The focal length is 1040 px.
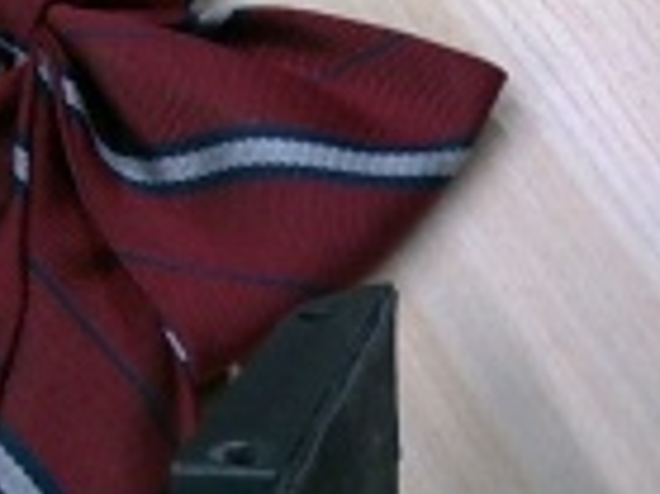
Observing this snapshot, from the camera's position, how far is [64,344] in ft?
0.494

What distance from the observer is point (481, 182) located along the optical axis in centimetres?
14.7

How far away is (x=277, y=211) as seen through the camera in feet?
0.480

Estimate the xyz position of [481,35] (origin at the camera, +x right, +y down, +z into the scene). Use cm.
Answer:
(2.4, -3.2, 15.8)

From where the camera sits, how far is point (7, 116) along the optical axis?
166mm

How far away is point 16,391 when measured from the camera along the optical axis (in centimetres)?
14.9

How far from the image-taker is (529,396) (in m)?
0.131

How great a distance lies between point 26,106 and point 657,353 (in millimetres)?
98

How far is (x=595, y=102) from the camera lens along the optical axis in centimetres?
14.8

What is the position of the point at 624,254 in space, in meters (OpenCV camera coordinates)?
(0.040, 0.001, 0.136)

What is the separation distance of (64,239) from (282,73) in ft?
0.128

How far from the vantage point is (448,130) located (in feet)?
0.475

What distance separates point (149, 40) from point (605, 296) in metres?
0.075

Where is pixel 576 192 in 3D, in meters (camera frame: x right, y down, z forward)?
(0.035, -0.008, 0.142)

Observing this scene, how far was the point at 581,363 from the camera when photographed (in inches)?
5.17

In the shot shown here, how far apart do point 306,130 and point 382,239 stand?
19 mm

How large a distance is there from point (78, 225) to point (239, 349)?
0.111ft
